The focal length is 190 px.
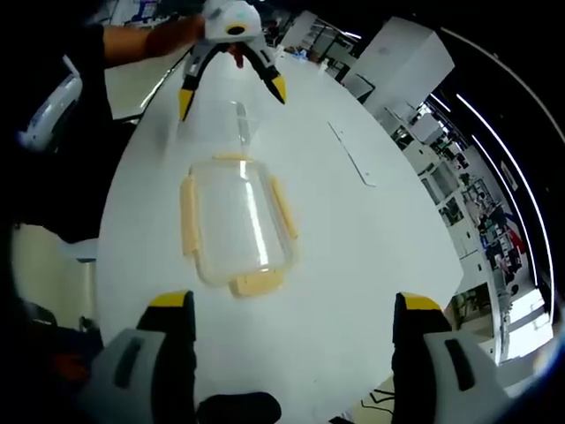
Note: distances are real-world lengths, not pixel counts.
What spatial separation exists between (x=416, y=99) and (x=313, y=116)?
330.6 centimetres

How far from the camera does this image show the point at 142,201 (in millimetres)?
206

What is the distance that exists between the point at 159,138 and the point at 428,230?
84.3cm

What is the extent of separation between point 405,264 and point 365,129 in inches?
26.68

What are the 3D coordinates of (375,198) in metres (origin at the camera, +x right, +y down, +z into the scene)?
(0.227, -0.044, 0.470)

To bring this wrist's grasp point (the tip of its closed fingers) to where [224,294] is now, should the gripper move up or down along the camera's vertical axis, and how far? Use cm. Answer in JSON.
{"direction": "down", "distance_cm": 4.2}

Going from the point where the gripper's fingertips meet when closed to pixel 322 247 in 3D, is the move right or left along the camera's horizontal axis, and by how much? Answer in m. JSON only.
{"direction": "right", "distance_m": 0.040}

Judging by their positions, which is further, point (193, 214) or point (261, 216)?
point (261, 216)

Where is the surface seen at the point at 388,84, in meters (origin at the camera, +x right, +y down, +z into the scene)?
(1.515, -2.037, 2.084)

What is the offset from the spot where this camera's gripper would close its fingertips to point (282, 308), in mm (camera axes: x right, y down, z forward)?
(-24, 69, 96)

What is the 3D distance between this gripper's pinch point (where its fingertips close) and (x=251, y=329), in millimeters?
123

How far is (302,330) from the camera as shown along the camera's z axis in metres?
0.216

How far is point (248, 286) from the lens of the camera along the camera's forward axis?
214 mm

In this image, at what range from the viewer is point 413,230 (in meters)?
0.492

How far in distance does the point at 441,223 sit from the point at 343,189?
0.673 m

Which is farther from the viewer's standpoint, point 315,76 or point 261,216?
point 315,76

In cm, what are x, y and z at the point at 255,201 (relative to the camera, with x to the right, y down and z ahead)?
(-5.7, -2.0, 29.1)

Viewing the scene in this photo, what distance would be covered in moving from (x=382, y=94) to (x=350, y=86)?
111.8 centimetres

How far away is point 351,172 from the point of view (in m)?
0.480

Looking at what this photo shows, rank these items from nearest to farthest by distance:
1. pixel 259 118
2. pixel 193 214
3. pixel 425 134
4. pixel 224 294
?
pixel 224 294 < pixel 193 214 < pixel 259 118 < pixel 425 134

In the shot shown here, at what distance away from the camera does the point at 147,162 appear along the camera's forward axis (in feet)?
0.778

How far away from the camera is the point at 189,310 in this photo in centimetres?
7.7

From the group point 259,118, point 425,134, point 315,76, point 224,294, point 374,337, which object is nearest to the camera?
point 224,294

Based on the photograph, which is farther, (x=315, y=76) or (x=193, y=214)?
(x=315, y=76)

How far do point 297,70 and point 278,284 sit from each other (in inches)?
51.45

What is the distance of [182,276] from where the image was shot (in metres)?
0.189

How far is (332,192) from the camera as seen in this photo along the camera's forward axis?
1.294 feet
